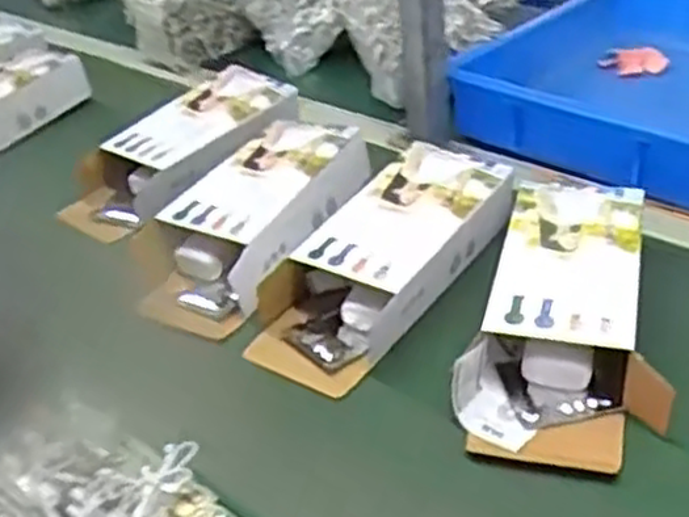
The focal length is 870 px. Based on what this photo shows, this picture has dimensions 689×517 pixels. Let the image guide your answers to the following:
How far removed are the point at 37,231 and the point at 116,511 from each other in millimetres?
621

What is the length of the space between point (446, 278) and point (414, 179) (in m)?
0.099

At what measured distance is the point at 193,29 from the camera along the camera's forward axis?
41.45 inches

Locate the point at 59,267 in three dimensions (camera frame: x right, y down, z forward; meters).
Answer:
(-0.354, 0.011, 1.073)

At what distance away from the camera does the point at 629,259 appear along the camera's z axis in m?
0.612

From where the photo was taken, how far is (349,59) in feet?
3.328

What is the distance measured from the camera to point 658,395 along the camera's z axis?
539mm

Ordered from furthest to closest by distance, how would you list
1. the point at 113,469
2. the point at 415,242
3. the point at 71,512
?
the point at 415,242
the point at 113,469
the point at 71,512

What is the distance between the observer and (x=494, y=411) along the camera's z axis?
577mm

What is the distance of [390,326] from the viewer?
2.025ft

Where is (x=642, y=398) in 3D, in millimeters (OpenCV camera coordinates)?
(186, 87, 548)

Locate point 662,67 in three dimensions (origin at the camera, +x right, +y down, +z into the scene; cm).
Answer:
(34.6, -20.8, 95.5)

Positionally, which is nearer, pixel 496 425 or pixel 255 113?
pixel 496 425

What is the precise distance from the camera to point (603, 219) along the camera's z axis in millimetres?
654

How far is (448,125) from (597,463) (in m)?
0.384

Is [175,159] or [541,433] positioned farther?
[175,159]

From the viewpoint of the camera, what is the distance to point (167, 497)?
0.526 meters

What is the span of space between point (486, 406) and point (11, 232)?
663mm

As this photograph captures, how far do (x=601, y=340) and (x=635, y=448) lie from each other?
0.069 meters

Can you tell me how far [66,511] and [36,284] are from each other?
61.3 cm

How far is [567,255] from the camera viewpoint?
619 millimetres

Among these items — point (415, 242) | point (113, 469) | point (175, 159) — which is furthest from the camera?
point (175, 159)

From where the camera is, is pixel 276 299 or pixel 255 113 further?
pixel 255 113
